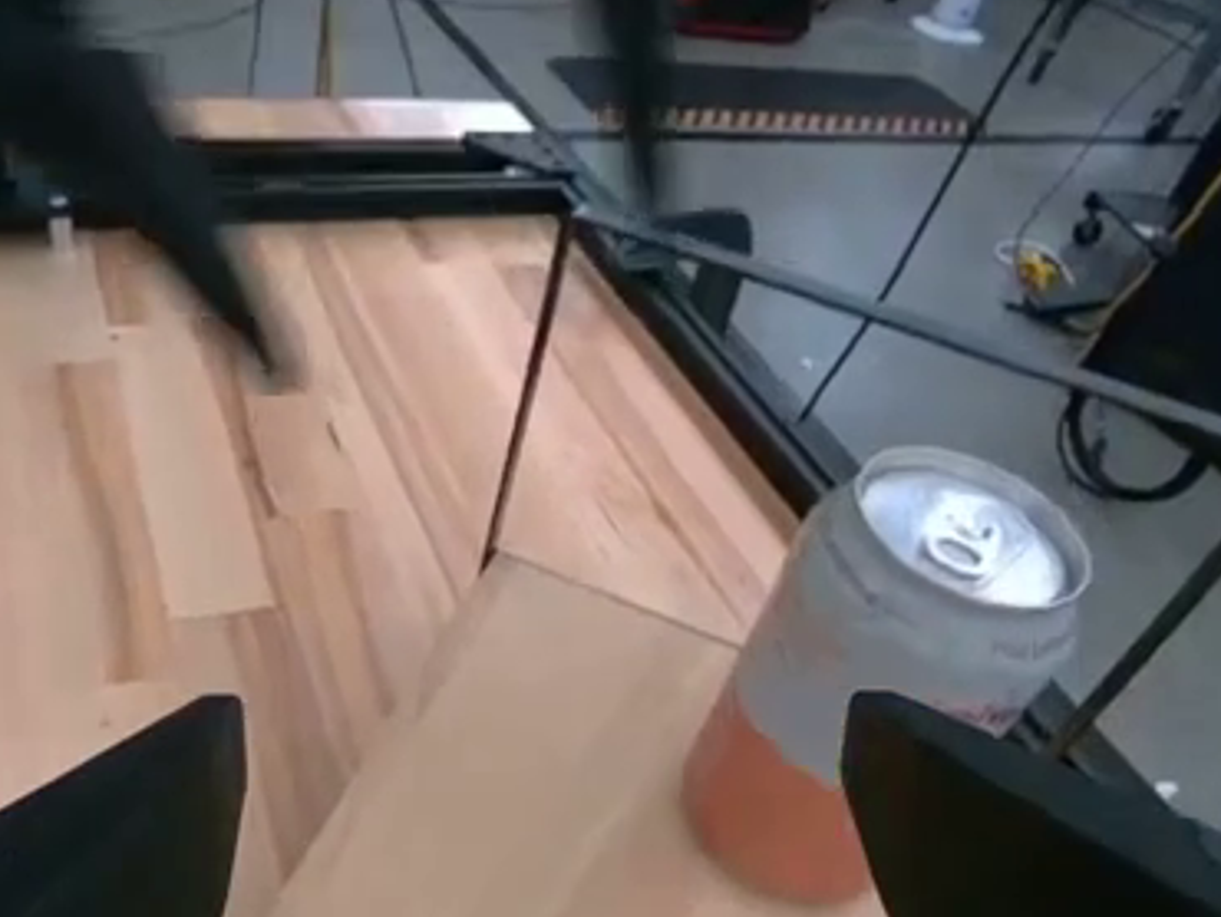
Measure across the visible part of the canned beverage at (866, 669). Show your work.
Real span ≈ 13.4 cm
Endpoints: (710, 849), (1027, 486)
Span in the image = √((1027 − 710)² + (849 − 486)²) = 482 px
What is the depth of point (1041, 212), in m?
3.057
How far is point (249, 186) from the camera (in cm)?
65.1
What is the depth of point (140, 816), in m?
0.078
